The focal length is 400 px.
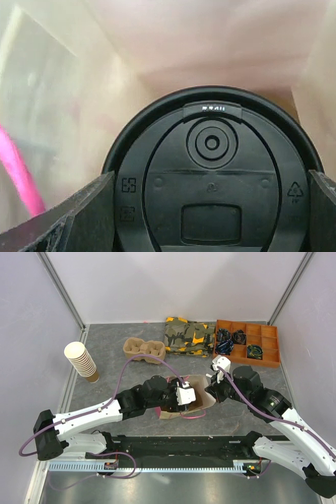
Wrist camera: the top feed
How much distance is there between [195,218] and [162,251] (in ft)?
0.053

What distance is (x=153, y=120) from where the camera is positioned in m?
0.150

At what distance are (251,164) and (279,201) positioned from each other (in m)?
0.017

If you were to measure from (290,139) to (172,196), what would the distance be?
0.048m

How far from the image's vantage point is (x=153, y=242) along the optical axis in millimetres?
140

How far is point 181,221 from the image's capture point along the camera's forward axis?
141 millimetres

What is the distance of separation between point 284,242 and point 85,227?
0.221ft

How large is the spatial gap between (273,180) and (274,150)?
0.43 inches

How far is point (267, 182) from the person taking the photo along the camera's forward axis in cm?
13.8

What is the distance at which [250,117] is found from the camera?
142mm

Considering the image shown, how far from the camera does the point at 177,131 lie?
145 mm

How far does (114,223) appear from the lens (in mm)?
142

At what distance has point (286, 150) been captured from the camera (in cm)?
13.8

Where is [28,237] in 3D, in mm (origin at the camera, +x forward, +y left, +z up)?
(91, 30, -25)

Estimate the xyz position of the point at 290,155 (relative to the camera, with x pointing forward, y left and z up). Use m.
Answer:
(0.138, -0.044, -0.010)

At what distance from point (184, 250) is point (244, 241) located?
22mm

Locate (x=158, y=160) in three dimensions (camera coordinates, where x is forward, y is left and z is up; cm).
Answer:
(14.4, 0.3, -1.3)

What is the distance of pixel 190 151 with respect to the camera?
0.473ft
